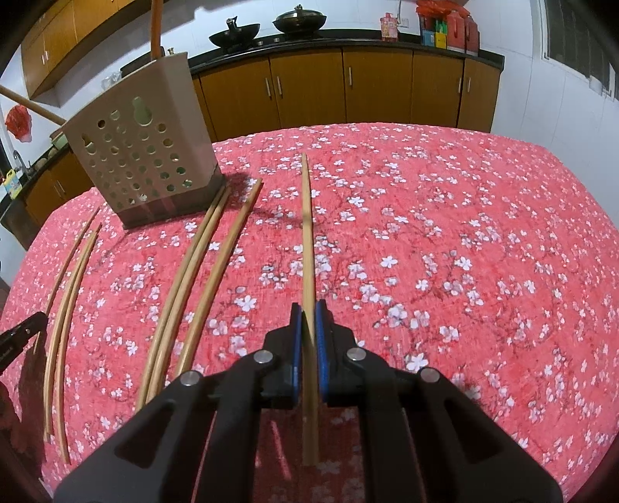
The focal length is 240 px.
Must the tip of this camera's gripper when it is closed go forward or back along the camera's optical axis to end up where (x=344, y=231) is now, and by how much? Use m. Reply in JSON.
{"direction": "forward", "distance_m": 0.037}

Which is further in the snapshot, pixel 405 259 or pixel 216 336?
pixel 405 259

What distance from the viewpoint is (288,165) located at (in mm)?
234

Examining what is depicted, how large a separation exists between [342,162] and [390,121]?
128.8 centimetres

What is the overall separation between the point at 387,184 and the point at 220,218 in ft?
0.488

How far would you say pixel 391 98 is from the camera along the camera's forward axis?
1.097 metres

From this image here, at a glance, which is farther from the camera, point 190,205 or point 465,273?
point 190,205

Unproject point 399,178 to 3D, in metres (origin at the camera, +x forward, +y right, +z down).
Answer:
(0.205, 0.085, -0.070)

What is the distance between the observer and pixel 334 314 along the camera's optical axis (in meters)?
0.127

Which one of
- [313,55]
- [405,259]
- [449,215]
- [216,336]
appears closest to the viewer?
[216,336]

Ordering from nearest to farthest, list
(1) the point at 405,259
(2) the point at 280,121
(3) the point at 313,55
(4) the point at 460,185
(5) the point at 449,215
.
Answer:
(1) the point at 405,259, (5) the point at 449,215, (4) the point at 460,185, (3) the point at 313,55, (2) the point at 280,121

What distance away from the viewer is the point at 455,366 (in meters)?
0.097

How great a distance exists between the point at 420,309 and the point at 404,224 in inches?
2.73

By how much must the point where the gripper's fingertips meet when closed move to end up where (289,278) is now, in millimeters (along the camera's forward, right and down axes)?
(16, -13, -20)

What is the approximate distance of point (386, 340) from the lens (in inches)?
4.47

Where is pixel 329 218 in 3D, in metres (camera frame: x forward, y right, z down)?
(0.178, 0.015, -0.026)

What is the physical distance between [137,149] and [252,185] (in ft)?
0.380

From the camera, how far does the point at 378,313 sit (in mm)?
124

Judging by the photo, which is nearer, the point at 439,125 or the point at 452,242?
the point at 452,242

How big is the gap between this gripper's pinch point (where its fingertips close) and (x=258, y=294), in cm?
3.5

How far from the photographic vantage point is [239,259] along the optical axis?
0.523ft

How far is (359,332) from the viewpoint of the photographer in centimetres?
11.8

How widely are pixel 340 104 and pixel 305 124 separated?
0.234 m

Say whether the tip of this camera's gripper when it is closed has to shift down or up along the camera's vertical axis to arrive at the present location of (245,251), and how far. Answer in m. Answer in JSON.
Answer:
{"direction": "up", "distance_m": 0.037}

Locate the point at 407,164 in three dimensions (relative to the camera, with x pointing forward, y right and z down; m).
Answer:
(0.221, 0.103, -0.091)

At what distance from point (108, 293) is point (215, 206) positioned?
128 millimetres

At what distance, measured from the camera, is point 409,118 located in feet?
3.928
